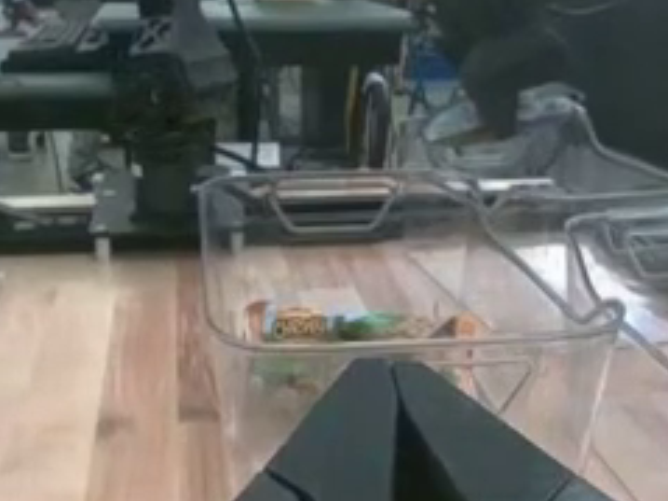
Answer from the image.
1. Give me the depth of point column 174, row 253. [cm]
~74.9 cm
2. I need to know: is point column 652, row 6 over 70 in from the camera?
yes
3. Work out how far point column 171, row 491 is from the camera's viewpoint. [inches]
~16.8 in
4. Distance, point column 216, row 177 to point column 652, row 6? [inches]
~129.4 in
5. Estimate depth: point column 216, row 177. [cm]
~83.8 cm
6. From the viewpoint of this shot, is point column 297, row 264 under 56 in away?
yes
